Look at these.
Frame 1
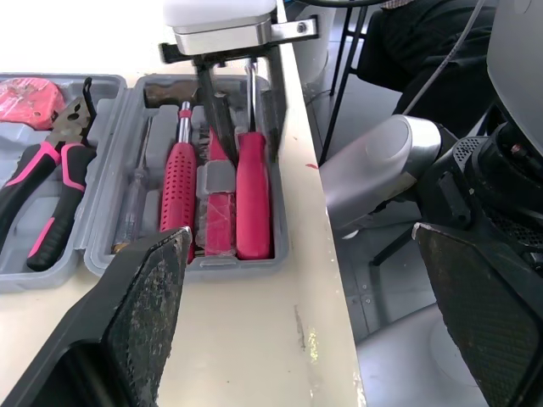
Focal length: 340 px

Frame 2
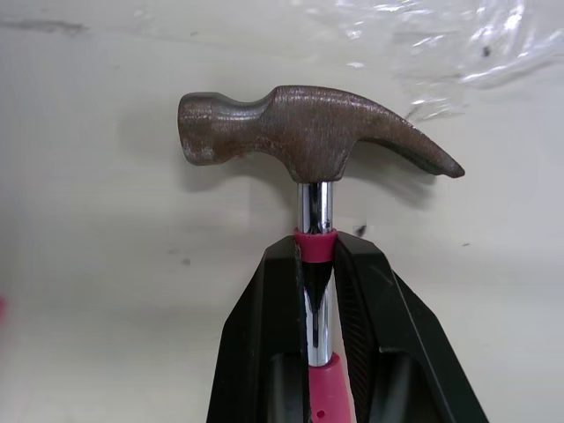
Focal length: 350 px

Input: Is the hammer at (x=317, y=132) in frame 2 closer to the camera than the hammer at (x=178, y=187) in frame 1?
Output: Yes.
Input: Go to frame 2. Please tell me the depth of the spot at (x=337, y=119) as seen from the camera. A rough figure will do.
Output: 85 mm.
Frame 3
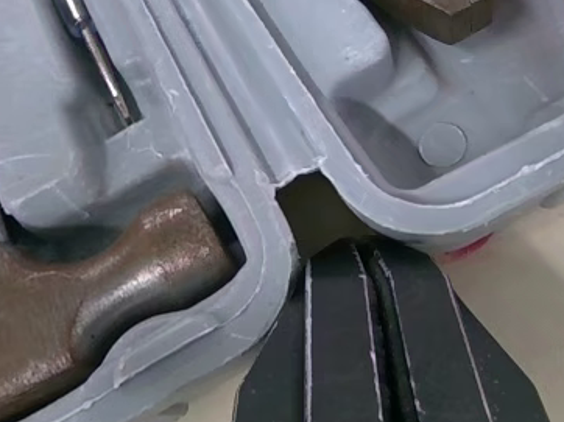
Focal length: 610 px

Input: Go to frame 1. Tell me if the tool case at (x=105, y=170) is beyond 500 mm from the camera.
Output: No.
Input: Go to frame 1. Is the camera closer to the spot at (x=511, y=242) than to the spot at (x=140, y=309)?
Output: No.
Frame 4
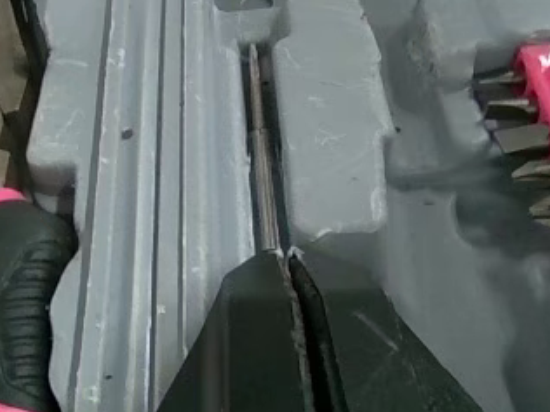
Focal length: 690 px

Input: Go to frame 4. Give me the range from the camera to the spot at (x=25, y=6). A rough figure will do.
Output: 123 mm.
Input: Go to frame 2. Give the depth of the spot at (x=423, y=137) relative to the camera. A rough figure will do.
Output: 89 mm.
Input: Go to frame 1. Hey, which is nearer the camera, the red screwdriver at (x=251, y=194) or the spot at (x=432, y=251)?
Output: The spot at (x=432, y=251).
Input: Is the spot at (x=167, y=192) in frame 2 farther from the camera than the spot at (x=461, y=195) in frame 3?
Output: Yes.
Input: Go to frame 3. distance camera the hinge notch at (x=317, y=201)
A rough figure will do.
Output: 92 mm.
